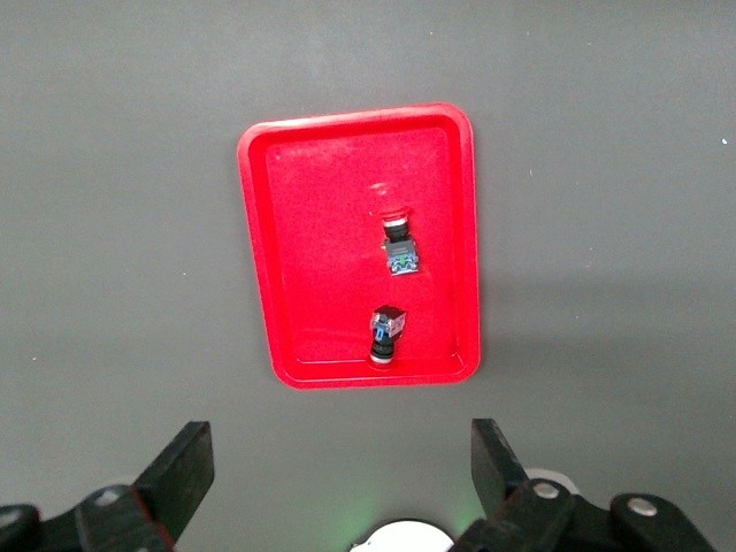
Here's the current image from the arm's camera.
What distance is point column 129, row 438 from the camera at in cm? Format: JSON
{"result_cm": 66.2}

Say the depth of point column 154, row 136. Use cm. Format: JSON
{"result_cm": 53.7}

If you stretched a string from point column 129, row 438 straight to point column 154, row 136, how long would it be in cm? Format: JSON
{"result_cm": 44.2}

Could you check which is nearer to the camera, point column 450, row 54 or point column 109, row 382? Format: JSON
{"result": "point column 450, row 54"}

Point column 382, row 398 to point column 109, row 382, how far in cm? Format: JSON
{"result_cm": 39.4}

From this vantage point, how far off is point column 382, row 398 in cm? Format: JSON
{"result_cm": 60.5}

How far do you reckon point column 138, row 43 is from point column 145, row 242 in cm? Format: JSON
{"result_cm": 23.5}

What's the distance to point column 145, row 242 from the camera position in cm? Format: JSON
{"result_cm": 57.5}

